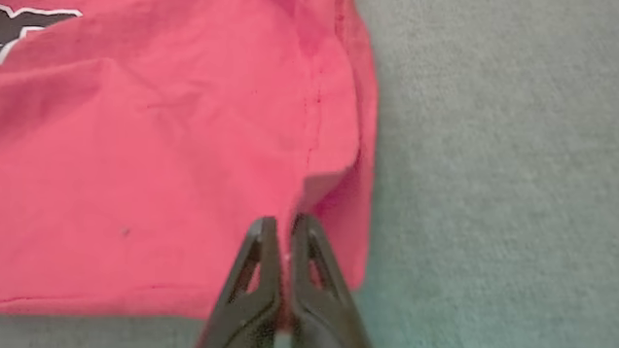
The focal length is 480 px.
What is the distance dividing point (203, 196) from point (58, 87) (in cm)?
8.4

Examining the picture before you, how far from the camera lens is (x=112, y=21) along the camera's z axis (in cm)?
21.4

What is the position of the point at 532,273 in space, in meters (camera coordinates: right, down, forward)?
(0.073, 0.033, 0.160)

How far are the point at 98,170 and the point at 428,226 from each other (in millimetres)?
119

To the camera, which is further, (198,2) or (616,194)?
(198,2)

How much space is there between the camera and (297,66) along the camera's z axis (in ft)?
0.621

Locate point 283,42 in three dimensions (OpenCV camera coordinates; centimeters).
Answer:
(-1.1, -5.4, 20.0)

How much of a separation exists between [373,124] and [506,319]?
0.077 metres

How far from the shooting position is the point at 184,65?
0.201 metres

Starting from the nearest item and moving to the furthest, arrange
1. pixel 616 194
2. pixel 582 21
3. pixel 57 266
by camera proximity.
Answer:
pixel 57 266
pixel 616 194
pixel 582 21

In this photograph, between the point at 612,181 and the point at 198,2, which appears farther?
the point at 198,2

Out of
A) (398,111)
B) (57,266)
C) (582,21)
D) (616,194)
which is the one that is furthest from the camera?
(582,21)

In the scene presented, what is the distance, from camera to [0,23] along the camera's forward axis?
22.1 centimetres

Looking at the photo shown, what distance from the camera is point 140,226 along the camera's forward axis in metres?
0.154

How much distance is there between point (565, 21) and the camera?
0.739 feet

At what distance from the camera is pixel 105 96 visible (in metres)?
0.185

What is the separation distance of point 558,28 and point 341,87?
0.117m

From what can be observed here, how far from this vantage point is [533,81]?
0.673 ft

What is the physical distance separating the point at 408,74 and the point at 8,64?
0.563 ft

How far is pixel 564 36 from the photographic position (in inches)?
8.65

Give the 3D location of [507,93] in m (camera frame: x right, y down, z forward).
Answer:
(0.080, -0.032, 0.201)

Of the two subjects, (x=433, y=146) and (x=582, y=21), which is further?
(x=582, y=21)

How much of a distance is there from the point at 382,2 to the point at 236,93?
0.102m
